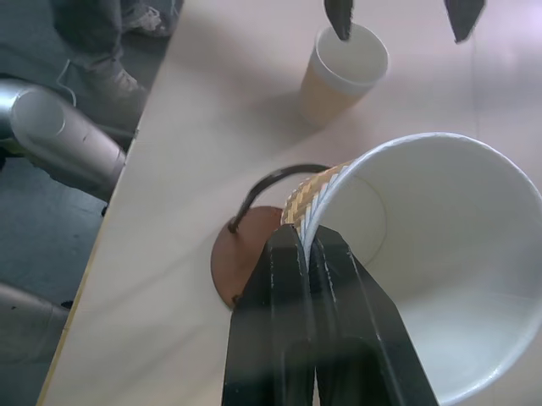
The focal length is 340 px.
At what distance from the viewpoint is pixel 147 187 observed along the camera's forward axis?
0.297 metres

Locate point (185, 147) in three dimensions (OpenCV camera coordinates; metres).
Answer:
(-0.077, -0.053, 0.316)

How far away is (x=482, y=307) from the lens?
101 millimetres

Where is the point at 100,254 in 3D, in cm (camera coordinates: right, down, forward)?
(-13.7, 4.2, 27.3)

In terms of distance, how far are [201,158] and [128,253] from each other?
107 millimetres

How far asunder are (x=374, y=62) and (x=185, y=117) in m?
0.188

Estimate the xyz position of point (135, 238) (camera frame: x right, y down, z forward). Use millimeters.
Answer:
(-112, 30, 283)

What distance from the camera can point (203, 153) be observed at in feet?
1.046

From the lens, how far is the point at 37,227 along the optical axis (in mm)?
895

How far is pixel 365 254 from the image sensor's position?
0.523 ft

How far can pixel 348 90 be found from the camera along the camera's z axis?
0.297m

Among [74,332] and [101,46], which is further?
[101,46]

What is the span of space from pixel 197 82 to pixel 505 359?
0.329m

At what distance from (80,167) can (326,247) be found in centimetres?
41.3

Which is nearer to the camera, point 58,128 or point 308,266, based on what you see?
point 308,266

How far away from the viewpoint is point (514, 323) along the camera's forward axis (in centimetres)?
9.1

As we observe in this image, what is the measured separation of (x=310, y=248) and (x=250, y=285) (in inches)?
0.70

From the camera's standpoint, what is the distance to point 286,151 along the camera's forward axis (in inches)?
13.40

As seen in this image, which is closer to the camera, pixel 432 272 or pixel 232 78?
pixel 432 272

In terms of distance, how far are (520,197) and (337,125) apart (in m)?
0.293

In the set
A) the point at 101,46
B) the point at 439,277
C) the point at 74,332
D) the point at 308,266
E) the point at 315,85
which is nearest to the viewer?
the point at 308,266

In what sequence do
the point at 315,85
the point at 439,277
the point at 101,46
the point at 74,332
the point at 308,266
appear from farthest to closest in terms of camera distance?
the point at 101,46, the point at 315,85, the point at 74,332, the point at 439,277, the point at 308,266

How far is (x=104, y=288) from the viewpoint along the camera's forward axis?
267 millimetres
